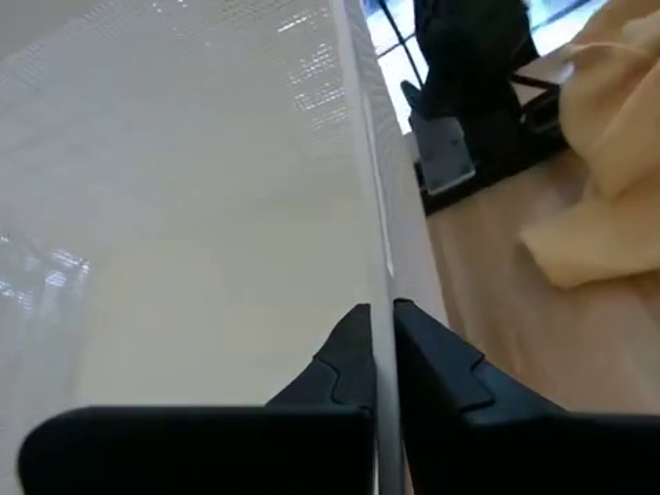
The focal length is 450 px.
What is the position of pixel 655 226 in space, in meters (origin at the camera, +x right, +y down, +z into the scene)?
(0.223, -0.015, 0.299)

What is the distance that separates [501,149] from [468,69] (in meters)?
0.086

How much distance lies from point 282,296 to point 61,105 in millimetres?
151

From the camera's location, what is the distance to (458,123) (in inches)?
16.58

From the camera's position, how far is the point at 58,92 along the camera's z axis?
0.224 m

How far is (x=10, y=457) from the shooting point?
0.259 meters

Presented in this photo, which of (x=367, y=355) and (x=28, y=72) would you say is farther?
(x=28, y=72)

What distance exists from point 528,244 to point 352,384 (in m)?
0.324

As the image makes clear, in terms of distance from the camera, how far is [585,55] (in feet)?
1.040

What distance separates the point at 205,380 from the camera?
0.235 m

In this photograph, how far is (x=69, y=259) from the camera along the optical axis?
1.032 feet

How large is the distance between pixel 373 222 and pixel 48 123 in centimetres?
22.1

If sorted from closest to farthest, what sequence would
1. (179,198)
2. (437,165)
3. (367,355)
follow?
(367,355) → (179,198) → (437,165)

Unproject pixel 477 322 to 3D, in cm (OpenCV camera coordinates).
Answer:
(11.6, 5.9, 34.8)

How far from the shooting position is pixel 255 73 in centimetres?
21.6

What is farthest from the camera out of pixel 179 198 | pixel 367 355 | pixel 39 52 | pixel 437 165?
pixel 437 165

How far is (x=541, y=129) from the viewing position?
1.318 feet

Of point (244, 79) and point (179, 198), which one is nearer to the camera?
point (244, 79)

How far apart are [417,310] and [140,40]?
0.185 metres

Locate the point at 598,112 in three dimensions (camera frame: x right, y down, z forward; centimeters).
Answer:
(19.4, -9.8, 31.7)

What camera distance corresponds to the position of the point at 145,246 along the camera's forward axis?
11.72 inches

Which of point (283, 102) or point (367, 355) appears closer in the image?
point (367, 355)

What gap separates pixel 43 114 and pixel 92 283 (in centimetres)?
12.1
